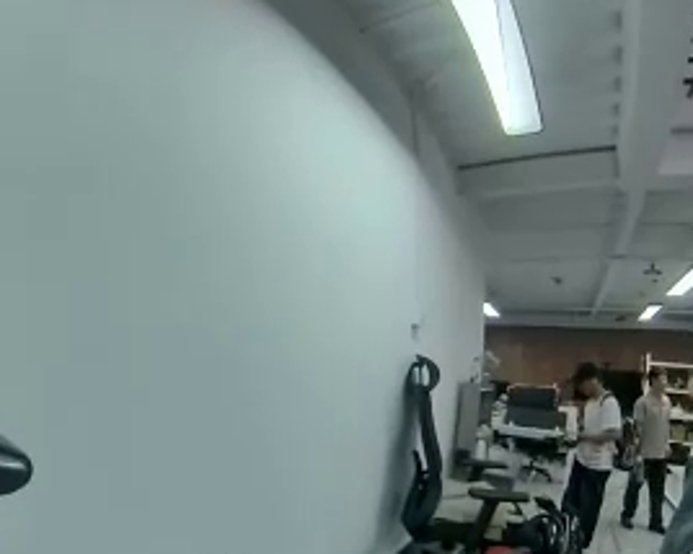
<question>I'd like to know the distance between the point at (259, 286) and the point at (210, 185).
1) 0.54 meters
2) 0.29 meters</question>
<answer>2</answer>
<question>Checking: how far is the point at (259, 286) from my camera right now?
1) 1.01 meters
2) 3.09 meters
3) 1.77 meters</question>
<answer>1</answer>
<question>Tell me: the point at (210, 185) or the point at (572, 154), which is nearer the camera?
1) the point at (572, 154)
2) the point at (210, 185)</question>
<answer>2</answer>
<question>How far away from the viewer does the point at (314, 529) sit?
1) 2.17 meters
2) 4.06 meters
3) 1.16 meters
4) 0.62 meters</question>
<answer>3</answer>
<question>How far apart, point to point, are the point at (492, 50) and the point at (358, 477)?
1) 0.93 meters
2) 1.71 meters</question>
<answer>2</answer>
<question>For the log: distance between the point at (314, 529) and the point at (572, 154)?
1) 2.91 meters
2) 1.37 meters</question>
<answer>1</answer>
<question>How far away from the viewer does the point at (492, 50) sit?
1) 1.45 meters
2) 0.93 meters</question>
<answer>1</answer>
